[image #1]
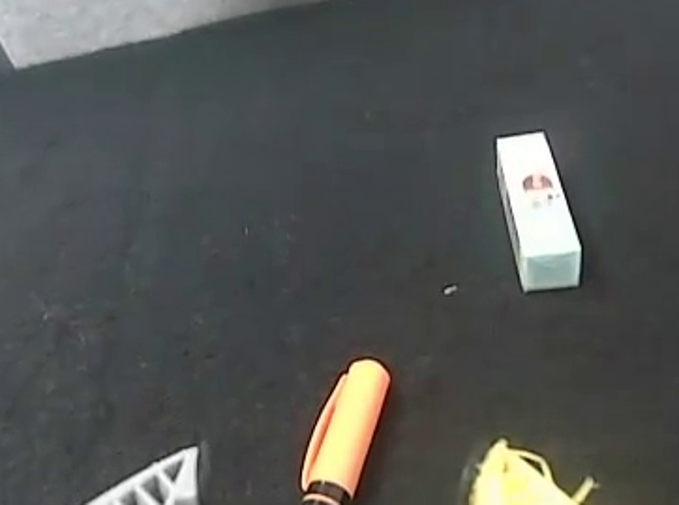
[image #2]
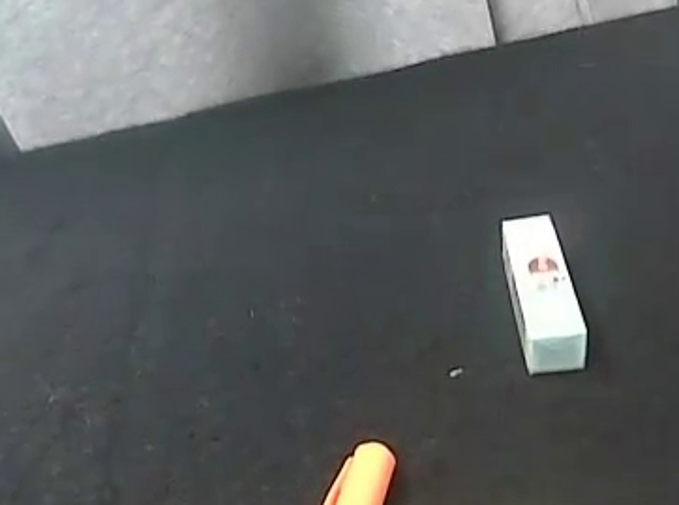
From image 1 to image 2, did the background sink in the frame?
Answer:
yes
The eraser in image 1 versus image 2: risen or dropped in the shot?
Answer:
risen
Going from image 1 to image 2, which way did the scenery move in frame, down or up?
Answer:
down
